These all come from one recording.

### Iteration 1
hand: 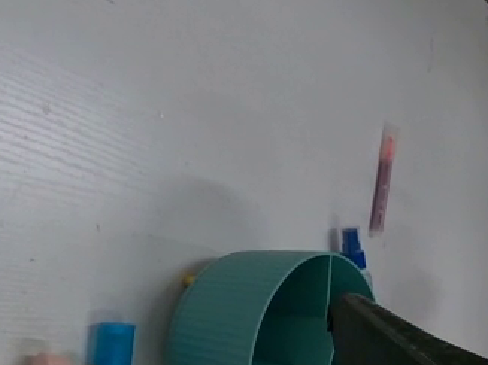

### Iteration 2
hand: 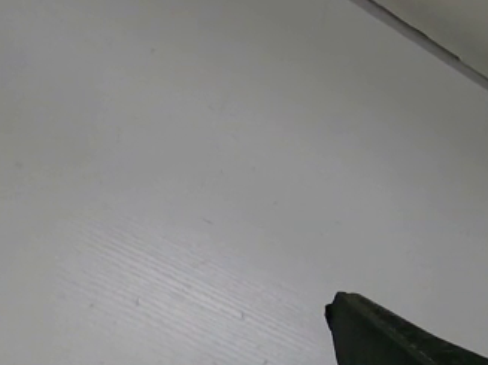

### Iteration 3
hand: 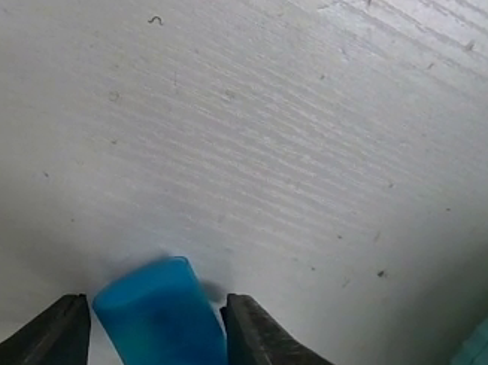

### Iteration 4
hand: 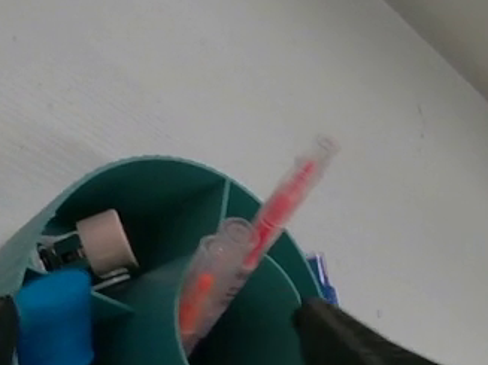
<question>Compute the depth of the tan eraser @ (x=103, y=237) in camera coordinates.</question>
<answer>8.1 inches</answer>
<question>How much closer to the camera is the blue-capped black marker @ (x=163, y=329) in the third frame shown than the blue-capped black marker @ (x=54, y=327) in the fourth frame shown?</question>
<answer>1.2 inches</answer>
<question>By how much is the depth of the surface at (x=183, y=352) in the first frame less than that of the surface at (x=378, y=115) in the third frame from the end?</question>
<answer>8.5 inches</answer>
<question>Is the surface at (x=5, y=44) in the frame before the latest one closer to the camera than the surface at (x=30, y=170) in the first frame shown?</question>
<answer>Yes</answer>
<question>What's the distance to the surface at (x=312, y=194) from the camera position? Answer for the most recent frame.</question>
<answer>17.9 inches</answer>
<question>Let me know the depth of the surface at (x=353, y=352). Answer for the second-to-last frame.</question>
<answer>6.6 inches</answer>
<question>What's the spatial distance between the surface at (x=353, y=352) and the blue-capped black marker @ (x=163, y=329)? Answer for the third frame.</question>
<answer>2.4 inches</answer>
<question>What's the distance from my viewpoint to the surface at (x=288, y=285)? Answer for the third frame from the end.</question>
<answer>19.3 inches</answer>
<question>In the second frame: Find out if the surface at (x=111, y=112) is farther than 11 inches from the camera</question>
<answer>Yes</answer>
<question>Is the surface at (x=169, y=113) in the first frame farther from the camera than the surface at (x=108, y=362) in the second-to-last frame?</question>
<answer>Yes</answer>
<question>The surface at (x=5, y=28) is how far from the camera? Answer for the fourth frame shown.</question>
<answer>12.6 inches</answer>
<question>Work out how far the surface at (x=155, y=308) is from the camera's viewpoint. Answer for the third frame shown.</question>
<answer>5.4 inches</answer>
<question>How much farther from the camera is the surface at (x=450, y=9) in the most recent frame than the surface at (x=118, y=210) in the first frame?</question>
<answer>12.4 inches</answer>
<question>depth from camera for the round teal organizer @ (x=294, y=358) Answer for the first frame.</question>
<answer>14.2 inches</answer>
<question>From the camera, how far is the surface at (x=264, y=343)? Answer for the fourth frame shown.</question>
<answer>8.8 inches</answer>
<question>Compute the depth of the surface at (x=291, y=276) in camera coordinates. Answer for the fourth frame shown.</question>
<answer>10.6 inches</answer>
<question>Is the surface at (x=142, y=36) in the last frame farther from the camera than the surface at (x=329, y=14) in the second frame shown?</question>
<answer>No</answer>
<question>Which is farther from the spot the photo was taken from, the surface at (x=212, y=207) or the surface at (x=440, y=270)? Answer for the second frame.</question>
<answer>The surface at (x=440, y=270)</answer>
